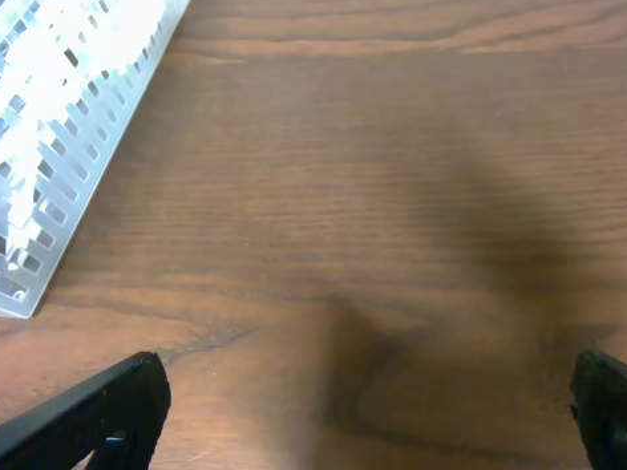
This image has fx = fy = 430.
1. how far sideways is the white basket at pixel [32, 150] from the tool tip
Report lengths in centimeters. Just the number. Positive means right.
-15
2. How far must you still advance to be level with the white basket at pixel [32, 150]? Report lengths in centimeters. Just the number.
12
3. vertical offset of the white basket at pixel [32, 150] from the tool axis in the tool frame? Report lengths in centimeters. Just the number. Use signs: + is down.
-2
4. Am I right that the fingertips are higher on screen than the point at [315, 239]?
no
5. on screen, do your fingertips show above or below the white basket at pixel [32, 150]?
below
